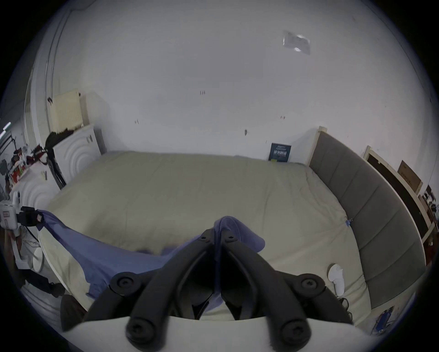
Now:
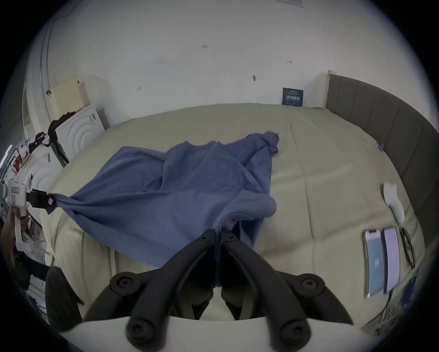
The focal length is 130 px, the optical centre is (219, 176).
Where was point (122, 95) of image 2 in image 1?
[121, 124]
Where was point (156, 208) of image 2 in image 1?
hidden
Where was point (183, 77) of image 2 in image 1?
[179, 122]
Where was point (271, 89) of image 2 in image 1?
[260, 143]
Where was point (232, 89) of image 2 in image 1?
[223, 141]
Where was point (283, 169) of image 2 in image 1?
hidden
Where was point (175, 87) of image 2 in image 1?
[171, 130]
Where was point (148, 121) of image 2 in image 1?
[143, 165]
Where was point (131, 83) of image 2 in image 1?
[130, 115]
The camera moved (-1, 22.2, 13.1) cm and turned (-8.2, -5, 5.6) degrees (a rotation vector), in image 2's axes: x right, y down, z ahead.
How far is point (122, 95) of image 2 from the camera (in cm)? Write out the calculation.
In image 1: (121, 124)
Lens distortion: too large to triangulate
Estimated depth ≈ 89.3 cm
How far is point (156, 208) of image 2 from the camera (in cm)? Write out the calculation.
In image 1: hidden, so can't triangulate
Estimated depth ≈ 20.6 cm
